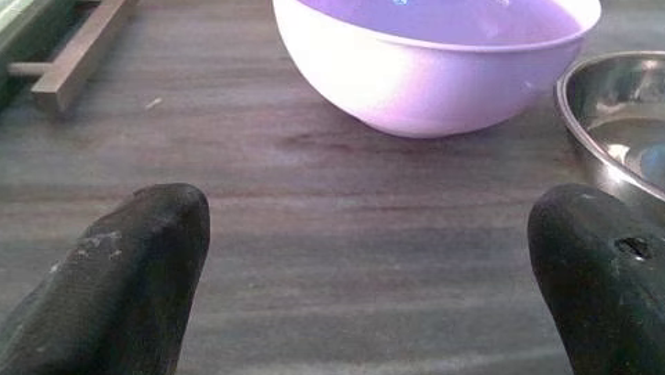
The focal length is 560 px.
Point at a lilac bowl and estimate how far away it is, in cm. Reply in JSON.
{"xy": [379, 36], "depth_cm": 18.6}
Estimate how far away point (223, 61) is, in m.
0.292
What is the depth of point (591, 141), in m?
0.215
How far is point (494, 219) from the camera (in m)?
0.212
